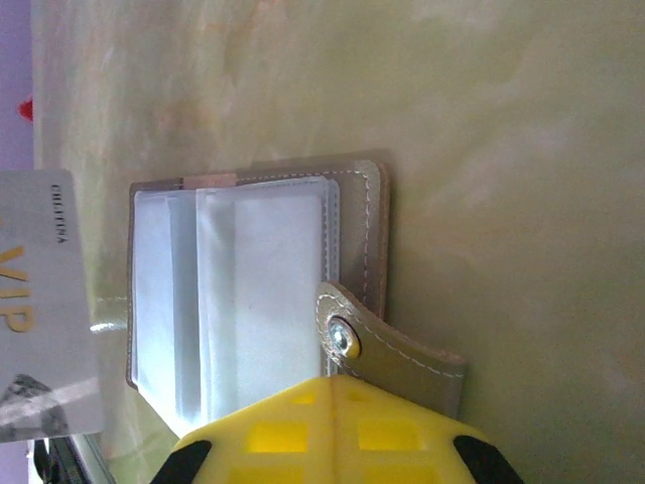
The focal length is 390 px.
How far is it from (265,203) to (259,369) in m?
0.05

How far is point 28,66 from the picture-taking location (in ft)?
1.67

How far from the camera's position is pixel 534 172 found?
0.07 m

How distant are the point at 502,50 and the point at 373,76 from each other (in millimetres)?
30

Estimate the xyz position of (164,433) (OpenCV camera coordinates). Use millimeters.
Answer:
(-78, 93, 190)

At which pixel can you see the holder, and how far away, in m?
[261,282], 0.110 m

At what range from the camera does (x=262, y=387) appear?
0.11 metres

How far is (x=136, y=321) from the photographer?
0.18 meters

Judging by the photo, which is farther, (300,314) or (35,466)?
(35,466)

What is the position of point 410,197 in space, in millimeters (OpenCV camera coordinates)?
(18, -10, 85)

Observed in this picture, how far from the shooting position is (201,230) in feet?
0.42

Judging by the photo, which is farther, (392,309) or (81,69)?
(81,69)

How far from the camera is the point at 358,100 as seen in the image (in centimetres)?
9.5

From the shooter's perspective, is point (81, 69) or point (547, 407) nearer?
point (547, 407)

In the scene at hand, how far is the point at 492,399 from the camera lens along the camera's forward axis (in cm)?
7.3

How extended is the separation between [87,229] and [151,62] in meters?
0.15

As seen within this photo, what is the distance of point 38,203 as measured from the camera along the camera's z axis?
119 millimetres

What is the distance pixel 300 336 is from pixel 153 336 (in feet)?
0.30
